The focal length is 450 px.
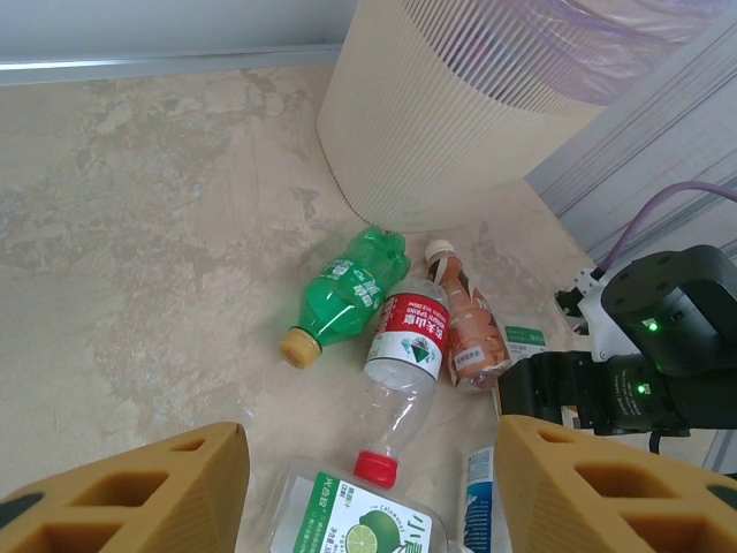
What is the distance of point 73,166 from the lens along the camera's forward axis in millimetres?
388

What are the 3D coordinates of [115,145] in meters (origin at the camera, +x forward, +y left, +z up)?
(0.417, 0.232, 0.120)

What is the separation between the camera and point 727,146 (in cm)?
56.4

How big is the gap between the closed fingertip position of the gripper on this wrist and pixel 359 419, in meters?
0.303

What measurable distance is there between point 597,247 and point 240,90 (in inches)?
23.03

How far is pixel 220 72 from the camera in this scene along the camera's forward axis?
527mm

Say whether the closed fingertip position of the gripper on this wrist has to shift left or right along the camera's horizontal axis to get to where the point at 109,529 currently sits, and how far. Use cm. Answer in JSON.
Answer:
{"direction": "left", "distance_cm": 3.4}

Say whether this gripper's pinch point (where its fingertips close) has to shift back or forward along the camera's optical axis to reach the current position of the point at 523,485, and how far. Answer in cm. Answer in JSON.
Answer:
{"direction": "back", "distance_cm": 1.7}

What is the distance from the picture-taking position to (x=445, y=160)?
41.5 centimetres

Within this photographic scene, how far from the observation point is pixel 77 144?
1.314 ft

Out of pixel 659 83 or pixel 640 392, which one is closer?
pixel 640 392

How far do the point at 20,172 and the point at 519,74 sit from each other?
0.406 metres

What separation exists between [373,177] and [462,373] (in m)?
0.211

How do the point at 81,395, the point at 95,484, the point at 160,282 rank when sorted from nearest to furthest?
the point at 95,484, the point at 81,395, the point at 160,282

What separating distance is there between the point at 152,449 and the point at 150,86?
491 mm

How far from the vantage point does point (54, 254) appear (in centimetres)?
34.5

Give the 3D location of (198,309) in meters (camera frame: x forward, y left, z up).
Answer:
(0.372, 0.137, -0.030)

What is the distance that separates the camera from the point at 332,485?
1.005ft

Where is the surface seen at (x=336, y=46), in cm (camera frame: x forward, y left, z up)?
(68.5, 4.1, 34.8)

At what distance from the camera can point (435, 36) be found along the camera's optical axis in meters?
0.333

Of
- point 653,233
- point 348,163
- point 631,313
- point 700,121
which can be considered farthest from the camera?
point 653,233

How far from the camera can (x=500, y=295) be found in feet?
1.763

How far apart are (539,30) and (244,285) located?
30.3 centimetres

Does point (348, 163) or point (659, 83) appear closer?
point (348, 163)

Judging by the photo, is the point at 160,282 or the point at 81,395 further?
the point at 160,282

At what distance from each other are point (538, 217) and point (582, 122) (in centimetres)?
25.3

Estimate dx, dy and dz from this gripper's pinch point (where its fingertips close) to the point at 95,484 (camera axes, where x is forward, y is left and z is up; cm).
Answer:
(-2.6, 4.2, 0.2)
